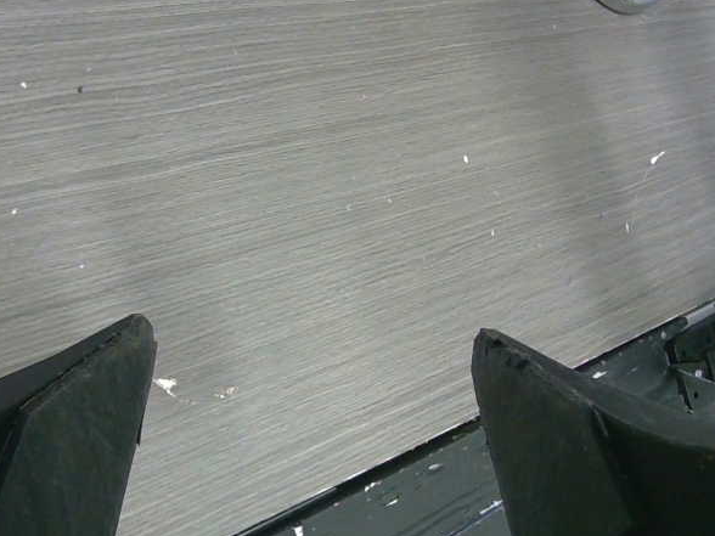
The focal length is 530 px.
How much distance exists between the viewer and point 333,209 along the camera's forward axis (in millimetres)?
366

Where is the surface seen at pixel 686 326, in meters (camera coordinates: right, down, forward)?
(0.318, 0.057, 0.524)

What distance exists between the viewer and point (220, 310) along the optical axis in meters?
0.323

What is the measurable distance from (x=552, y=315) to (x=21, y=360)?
15.23 inches

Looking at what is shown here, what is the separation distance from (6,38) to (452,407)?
37.3 cm

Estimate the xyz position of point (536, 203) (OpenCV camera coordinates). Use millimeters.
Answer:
(151, -54, 453)

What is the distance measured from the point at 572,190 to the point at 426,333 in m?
0.201

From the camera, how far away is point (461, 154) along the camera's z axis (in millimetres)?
423

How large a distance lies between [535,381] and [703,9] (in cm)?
67.5

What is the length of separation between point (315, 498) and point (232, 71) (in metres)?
0.286

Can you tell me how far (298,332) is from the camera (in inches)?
13.58

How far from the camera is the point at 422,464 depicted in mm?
375

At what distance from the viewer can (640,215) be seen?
0.512 metres

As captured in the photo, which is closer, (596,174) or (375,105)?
(375,105)

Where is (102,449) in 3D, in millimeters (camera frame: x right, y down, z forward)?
(-54, 39, 108)

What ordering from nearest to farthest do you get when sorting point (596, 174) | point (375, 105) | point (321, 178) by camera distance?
1. point (321, 178)
2. point (375, 105)
3. point (596, 174)

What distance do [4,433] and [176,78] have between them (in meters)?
0.297

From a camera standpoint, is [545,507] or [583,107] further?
[583,107]

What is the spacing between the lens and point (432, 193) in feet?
1.331

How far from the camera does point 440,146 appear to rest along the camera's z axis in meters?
0.414

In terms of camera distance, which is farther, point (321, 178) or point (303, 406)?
point (321, 178)

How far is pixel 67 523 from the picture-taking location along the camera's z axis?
0.093 m

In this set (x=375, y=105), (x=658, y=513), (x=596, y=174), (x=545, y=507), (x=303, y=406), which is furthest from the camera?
(x=596, y=174)
